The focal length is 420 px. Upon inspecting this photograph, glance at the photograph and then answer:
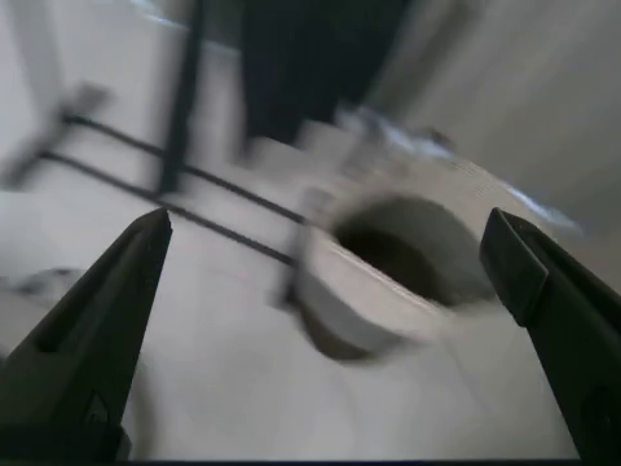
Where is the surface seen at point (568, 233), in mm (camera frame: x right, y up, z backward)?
(1030, -2, -1686)

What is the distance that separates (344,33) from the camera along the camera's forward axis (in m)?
0.699

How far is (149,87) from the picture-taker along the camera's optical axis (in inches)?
50.30

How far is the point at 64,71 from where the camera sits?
1.202 metres

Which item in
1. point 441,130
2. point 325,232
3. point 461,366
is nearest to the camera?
point 325,232

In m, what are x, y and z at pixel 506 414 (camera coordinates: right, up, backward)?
(0.546, -0.507, -1.170)

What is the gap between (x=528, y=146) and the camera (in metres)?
1.456

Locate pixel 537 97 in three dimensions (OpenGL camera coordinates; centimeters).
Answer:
(70.9, 42.3, -131.4)

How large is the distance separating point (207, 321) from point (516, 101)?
116.1 centimetres

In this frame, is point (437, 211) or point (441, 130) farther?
point (441, 130)

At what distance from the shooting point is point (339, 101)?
2.718 ft

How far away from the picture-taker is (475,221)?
40.51 inches

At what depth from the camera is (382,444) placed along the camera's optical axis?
3.334 ft

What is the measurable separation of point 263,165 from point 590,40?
975mm

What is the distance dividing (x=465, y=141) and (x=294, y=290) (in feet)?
2.852

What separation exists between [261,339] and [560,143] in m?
1.176

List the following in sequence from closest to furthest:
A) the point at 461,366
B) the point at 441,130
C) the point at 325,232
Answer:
1. the point at 325,232
2. the point at 461,366
3. the point at 441,130

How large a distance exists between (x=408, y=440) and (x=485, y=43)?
1128mm

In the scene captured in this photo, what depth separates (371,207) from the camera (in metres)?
0.981

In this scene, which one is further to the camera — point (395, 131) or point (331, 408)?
point (395, 131)

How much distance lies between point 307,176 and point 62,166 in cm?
68.8

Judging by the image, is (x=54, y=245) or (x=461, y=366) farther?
(x=461, y=366)

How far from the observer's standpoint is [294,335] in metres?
1.070
